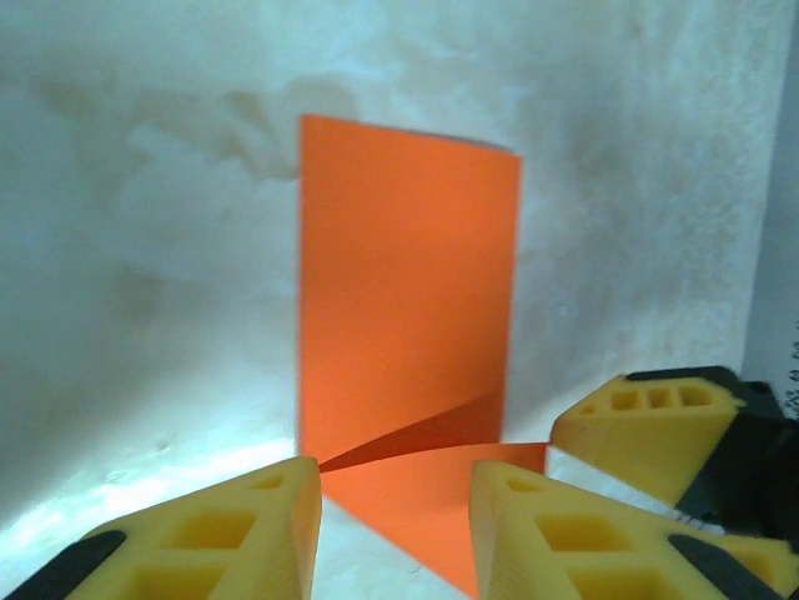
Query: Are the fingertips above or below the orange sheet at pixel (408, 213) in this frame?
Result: below
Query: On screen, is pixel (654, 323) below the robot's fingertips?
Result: no
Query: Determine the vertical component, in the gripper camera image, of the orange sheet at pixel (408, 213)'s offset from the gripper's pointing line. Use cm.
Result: 3.0 centimetres up
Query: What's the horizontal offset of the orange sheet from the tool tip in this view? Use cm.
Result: 0.4 centimetres to the right
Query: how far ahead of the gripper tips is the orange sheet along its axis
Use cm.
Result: approximately 8.2 centimetres
